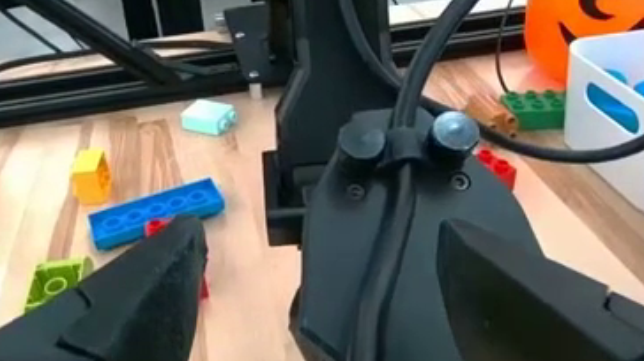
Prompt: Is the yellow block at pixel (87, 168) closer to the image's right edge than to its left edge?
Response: no

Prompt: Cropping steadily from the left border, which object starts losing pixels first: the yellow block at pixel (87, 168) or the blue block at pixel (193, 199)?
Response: the yellow block

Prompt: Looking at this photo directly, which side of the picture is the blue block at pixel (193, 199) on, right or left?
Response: left

